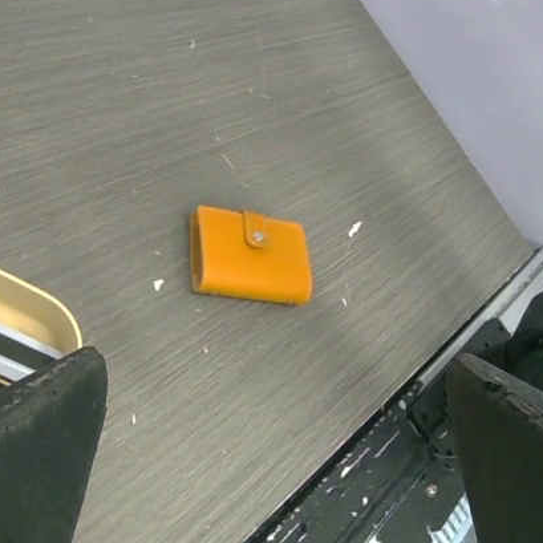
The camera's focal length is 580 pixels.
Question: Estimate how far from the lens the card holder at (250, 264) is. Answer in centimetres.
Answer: 47 centimetres.

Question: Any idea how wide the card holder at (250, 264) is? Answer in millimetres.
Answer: 73 millimetres.

